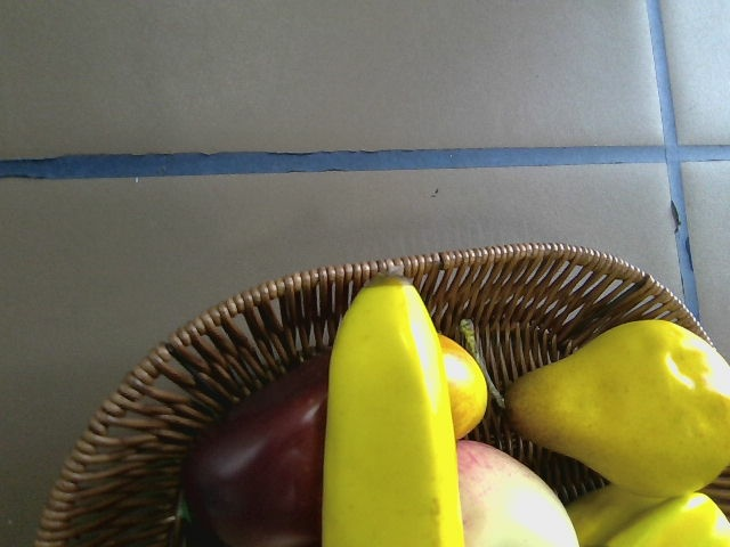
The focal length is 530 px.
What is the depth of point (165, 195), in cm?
22.7
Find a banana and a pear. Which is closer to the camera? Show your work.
Banana: pixel (391, 472), depth: about 14.5 cm
Pear: pixel (634, 405), depth: about 20.9 cm
Comparison: 14.5 < 20.9
Closer: banana
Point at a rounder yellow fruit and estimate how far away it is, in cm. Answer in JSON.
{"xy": [468, 384], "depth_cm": 20.5}
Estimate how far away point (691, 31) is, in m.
0.328
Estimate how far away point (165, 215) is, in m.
0.227
